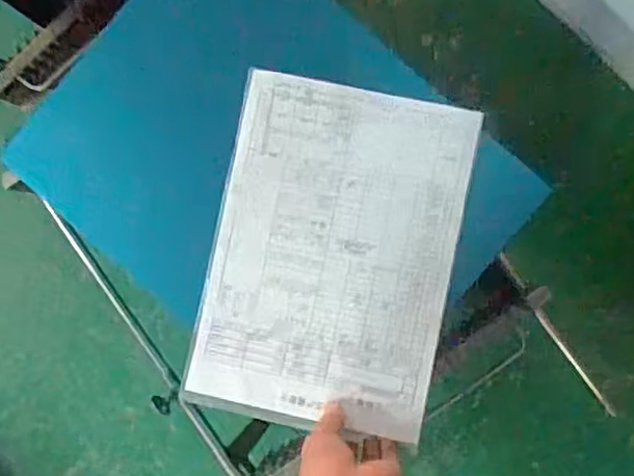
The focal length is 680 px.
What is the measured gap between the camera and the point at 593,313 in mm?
983

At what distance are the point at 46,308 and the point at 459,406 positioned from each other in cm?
61.7

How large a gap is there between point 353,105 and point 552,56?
46.8 cm

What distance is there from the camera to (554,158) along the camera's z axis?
3.251 feet

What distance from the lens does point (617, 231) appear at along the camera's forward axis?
0.967 meters

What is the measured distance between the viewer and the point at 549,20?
933 mm

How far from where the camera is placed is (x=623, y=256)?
966 millimetres

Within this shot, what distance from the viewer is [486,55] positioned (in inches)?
37.69

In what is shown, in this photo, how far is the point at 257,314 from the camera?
2.052ft

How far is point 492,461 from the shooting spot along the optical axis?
967 millimetres

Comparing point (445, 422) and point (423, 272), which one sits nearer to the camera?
point (423, 272)

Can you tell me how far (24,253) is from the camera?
3.301 ft

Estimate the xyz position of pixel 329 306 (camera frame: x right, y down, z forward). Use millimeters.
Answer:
(12, 62, 618)

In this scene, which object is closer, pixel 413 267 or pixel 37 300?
pixel 413 267

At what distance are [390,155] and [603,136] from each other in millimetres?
479

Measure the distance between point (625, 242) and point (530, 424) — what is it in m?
0.290

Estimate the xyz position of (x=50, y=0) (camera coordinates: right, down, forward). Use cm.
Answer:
(-28.9, -25.7, 74.9)

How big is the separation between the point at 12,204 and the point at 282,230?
1.805 feet

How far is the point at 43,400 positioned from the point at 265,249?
593 mm

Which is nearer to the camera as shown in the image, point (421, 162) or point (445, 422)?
point (421, 162)

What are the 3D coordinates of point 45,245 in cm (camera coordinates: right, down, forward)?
(-39.3, 1.1, 99.8)
